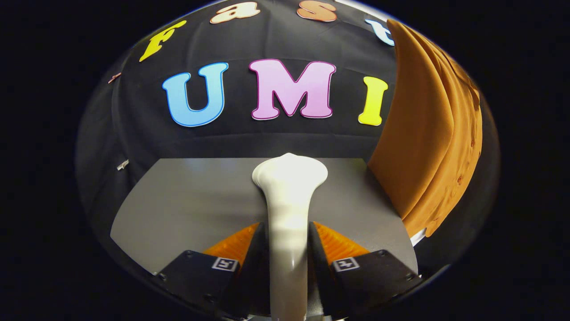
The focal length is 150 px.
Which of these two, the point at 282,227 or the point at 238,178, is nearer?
the point at 282,227

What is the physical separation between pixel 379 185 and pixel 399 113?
0.148 meters

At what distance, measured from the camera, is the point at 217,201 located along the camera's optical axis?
0.631 ft

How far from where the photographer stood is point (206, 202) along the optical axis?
0.188m

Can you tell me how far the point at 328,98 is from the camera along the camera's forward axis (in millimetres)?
569

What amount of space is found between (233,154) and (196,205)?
520mm

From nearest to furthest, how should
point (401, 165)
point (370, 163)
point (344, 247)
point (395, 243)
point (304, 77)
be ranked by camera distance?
point (344, 247) → point (395, 243) → point (401, 165) → point (370, 163) → point (304, 77)

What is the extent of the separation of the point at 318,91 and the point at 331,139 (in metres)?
0.288

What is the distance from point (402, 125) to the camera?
14.5 centimetres

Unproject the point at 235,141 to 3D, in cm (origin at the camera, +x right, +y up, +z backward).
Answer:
(-23.9, 13.3, -63.1)

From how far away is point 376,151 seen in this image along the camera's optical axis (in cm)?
22.9

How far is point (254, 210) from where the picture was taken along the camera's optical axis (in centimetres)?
18.4

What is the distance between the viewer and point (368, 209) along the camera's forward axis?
18.2 centimetres

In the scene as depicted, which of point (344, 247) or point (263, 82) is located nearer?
point (344, 247)

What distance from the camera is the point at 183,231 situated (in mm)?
138

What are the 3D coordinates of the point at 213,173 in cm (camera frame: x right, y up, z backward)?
(-13.9, -1.5, -25.0)

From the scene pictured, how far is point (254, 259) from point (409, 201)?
8.09 inches
